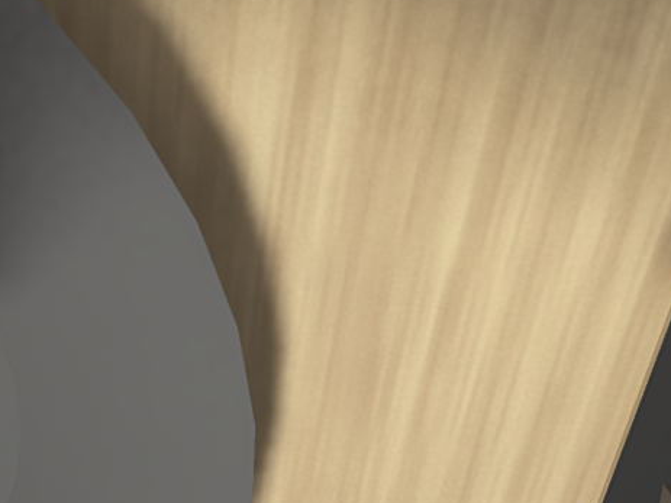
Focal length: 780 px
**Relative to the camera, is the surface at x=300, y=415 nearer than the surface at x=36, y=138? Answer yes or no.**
No

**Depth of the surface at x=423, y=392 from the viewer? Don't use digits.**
Fourteen centimetres

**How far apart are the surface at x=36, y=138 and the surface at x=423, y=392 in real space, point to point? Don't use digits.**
Eight centimetres

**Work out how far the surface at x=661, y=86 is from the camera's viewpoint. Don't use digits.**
Twelve centimetres

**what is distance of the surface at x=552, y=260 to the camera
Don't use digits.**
Thirteen centimetres

